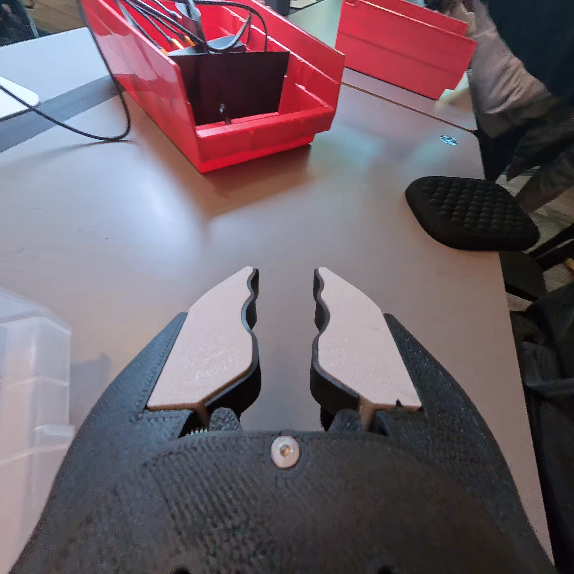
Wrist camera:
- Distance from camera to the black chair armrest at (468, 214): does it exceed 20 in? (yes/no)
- no
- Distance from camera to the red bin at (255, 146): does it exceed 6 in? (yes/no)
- yes
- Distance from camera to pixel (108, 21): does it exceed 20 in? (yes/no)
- no
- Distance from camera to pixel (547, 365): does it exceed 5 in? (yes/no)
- yes
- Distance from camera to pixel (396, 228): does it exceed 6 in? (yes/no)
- yes
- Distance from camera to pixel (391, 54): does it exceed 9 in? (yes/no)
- yes
